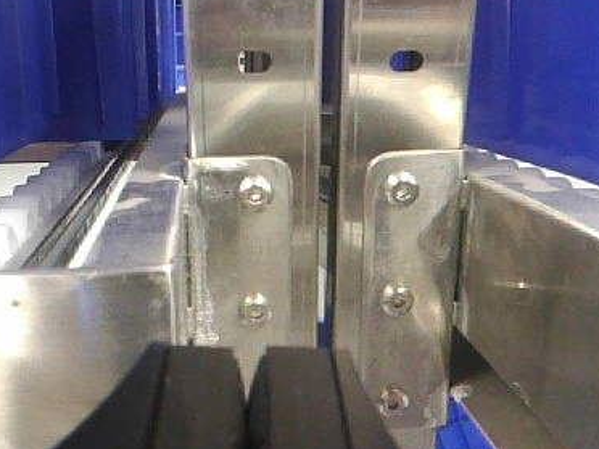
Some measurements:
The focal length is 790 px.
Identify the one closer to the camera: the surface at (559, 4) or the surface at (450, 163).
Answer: surface at (450, 163)
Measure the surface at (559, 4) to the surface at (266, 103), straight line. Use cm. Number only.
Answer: 21.5
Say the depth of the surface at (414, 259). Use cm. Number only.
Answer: 30.7
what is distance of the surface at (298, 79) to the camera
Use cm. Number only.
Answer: 27.7
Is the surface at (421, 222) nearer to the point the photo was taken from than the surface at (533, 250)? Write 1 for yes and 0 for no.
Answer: 0
